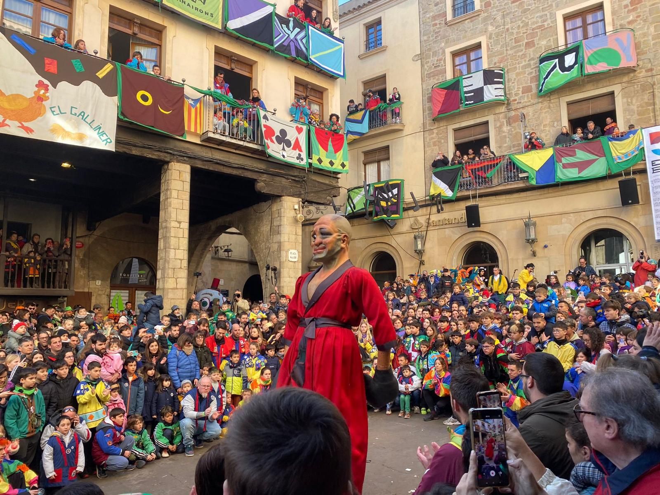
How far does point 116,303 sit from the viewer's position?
54.6 ft

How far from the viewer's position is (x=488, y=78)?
17531mm

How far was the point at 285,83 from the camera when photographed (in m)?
14.6

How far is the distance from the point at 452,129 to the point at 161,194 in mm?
11604

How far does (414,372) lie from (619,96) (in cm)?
1244

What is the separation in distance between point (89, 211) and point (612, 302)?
15192mm

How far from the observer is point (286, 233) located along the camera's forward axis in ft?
45.7

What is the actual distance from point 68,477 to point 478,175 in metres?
15.5

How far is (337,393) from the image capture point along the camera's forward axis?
2.90 m

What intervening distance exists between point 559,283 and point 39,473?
13.0 m

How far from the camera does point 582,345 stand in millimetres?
6367

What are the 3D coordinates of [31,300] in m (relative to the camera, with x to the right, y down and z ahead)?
(-8.51, 1.50, 13.83)

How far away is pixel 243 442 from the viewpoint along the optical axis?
41.4 inches

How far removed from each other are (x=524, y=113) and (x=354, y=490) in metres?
18.2

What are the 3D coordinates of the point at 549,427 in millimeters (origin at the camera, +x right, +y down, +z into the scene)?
(1276, 1045, 2816)

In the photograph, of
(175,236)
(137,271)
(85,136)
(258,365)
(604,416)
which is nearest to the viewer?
(604,416)

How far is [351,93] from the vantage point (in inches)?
864

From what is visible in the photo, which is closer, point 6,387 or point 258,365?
point 6,387

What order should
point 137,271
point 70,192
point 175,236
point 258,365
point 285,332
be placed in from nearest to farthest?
point 285,332
point 258,365
point 175,236
point 70,192
point 137,271

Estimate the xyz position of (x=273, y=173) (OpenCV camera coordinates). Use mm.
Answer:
(-1609, -2115, 13828)

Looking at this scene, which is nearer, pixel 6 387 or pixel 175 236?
pixel 6 387

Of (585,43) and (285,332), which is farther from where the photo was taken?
(585,43)

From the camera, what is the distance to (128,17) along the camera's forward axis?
1189 cm
